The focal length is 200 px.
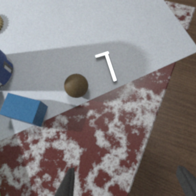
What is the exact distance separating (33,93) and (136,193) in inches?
29.29

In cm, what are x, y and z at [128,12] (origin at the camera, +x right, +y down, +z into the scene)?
(5.8, -16.1, 38.7)

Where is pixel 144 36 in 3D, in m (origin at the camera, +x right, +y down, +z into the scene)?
(0.082, -0.110, 0.367)

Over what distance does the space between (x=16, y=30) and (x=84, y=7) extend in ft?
0.464

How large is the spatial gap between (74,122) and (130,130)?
92 millimetres

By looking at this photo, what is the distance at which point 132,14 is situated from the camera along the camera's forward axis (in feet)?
1.260

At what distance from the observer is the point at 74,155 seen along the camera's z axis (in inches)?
12.54

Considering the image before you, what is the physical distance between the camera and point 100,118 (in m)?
0.332

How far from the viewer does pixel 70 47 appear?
0.379m

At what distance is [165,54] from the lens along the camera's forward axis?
13.86 inches

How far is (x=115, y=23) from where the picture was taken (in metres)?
0.383

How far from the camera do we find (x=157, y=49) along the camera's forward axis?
1.170 ft

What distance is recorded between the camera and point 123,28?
37.8cm

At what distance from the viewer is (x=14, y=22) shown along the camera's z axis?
1.356 feet

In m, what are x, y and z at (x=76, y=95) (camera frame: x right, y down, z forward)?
(-0.033, -0.004, 0.321)

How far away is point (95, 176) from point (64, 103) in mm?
128
